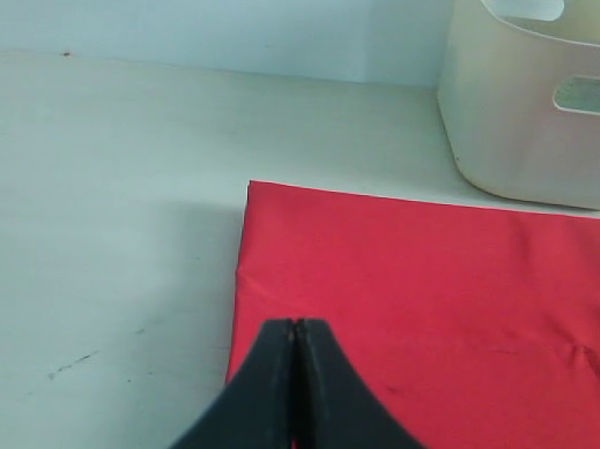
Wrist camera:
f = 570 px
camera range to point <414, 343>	33.8 centimetres
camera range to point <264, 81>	63.2 centimetres
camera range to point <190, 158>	49.1 centimetres
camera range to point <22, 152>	47.2 centimetres
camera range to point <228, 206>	44.2 centimetres
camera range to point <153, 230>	40.9 centimetres
